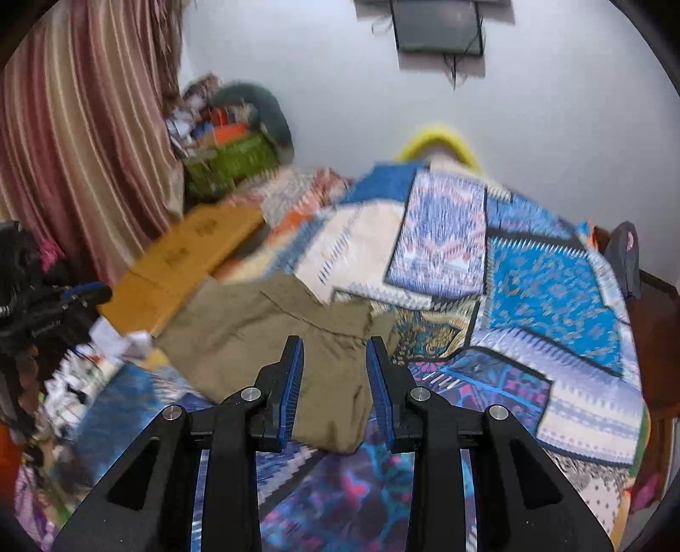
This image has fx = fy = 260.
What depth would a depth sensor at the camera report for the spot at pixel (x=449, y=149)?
110.1 cm

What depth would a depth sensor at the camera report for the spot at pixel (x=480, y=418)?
6.3 cm

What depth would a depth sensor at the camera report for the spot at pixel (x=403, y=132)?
116.7 cm

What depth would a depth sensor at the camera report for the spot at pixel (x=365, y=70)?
100.3 cm

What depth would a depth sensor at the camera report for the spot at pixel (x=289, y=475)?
19.9 cm

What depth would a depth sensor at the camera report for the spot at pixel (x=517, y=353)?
22.2 cm

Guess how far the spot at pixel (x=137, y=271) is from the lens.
62.3 cm

